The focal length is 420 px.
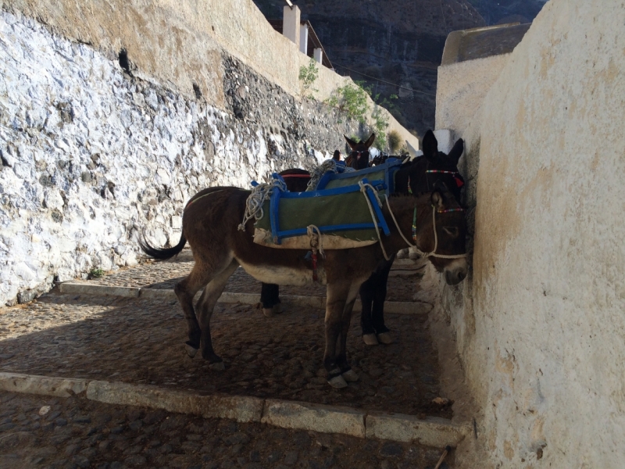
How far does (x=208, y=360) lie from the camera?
3.45 m

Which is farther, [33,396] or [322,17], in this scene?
[322,17]

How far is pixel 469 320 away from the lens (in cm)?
281

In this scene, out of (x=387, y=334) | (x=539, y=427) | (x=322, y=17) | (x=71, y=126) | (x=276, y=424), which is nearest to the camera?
(x=539, y=427)

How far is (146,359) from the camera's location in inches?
139

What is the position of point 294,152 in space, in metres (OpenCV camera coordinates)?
(-0.57, -2.54, 12.95)

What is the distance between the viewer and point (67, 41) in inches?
229

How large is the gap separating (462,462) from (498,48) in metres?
7.25

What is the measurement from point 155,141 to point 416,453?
6.80 m

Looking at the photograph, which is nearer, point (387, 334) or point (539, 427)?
point (539, 427)

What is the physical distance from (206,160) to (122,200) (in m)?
2.49

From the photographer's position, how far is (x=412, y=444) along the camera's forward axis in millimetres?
2402

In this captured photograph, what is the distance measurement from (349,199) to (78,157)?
4.77 metres

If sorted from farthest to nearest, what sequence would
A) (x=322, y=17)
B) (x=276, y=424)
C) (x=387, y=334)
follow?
(x=322, y=17) → (x=387, y=334) → (x=276, y=424)

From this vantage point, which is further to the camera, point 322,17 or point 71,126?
point 322,17

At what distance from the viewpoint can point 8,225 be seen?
16.3ft

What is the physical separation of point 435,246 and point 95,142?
5.58 m

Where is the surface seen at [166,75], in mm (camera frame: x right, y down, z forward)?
(-2742, -2976, 7867)

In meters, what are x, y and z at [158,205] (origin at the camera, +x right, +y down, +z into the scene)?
(-2.76, -0.51, 7.55)

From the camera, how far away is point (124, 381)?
3.06m

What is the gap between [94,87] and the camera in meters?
6.27

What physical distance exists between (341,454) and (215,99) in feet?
27.9

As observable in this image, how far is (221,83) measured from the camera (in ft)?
31.7
